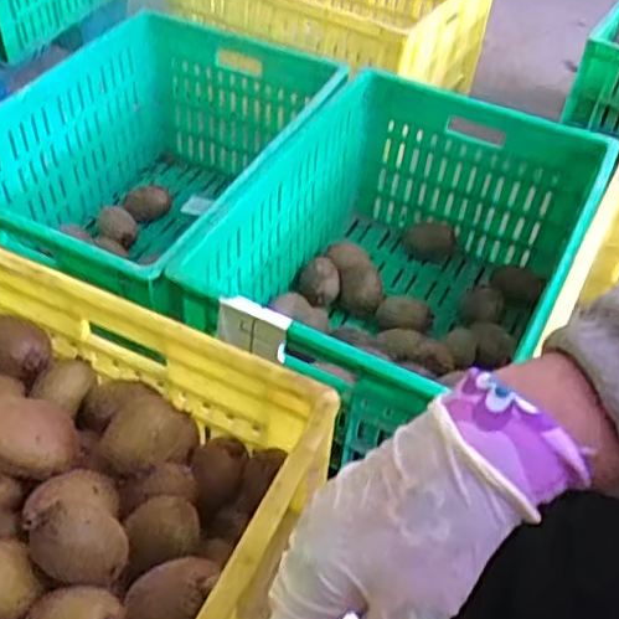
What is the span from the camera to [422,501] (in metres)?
0.301

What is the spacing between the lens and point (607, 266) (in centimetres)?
97.8

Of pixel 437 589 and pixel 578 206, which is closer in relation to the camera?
pixel 437 589

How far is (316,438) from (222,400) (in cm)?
10.5

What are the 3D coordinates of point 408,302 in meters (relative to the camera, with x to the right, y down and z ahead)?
(0.130, -0.010, 0.989)

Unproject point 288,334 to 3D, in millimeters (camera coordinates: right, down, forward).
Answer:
(-20, 23, 691)

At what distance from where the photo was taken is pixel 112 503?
0.501m

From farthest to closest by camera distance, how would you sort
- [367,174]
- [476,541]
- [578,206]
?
[367,174] → [578,206] → [476,541]

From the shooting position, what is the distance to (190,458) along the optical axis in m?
0.547

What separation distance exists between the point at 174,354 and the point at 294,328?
0.172m

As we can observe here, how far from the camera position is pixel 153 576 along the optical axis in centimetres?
45.0

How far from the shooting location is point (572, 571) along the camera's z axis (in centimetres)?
44.5

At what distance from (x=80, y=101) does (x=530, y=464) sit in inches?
36.20

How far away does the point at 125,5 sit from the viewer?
1.509 m

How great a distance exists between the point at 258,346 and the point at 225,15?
2.619ft

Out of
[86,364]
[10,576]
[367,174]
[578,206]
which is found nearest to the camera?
[10,576]

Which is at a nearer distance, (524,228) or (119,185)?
(524,228)

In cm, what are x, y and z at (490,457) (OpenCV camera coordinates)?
(7.1, 5.8, 29.9)

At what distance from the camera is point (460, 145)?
3.318 ft

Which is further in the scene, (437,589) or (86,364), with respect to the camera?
(86,364)

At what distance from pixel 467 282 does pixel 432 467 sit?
80.6 cm

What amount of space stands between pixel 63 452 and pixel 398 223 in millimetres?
744

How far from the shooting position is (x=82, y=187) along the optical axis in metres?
1.114
